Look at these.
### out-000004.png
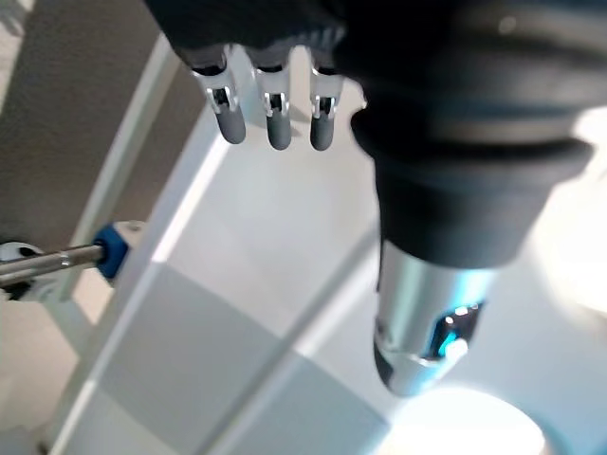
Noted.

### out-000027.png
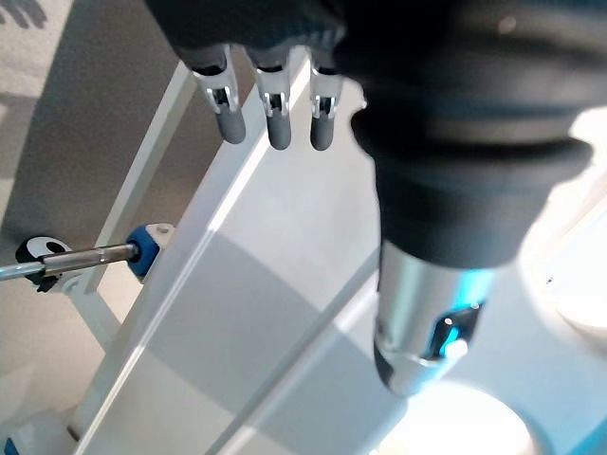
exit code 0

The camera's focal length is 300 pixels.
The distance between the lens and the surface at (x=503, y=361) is 0.164 m.
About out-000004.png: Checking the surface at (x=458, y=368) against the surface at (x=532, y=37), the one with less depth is the surface at (x=532, y=37).
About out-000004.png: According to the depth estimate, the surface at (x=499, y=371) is 0.142 m from the camera.
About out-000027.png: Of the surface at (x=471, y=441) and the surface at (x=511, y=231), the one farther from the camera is the surface at (x=471, y=441).
